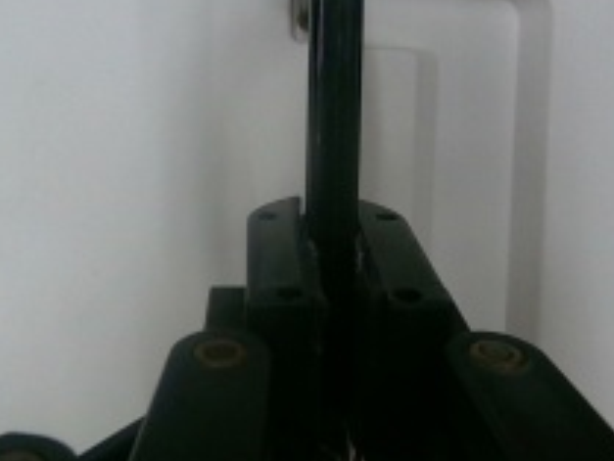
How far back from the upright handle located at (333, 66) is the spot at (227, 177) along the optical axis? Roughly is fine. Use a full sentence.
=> Along the optical axis, the spot at (227, 177) is offset behind the upright handle located at (333, 66) by 0.08m.
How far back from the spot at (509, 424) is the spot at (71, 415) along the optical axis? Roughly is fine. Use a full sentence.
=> Along the optical axis, the spot at (71, 415) is offset behind the spot at (509, 424) by 0.10m.
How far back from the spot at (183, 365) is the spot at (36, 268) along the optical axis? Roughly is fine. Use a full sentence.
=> Along the optical axis, the spot at (36, 268) is offset behind the spot at (183, 365) by 0.09m.
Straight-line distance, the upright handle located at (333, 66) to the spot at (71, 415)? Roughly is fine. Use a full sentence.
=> A string stretched from the upright handle located at (333, 66) to the spot at (71, 415) would measure 0.12m.
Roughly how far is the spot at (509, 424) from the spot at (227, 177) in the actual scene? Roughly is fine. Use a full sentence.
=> In the real scene, the spot at (509, 424) and the spot at (227, 177) are separated by 0.11m, point to point.
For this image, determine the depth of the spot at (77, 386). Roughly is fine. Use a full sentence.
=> The camera is separated from the spot at (77, 386) by 0.16m.
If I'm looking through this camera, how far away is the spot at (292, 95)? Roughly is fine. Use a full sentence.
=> The distance between the lens and the spot at (292, 95) is 0.17m.
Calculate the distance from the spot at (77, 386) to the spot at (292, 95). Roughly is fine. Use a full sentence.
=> The Euclidean distance from the spot at (77, 386) to the spot at (292, 95) measures 0.09m.
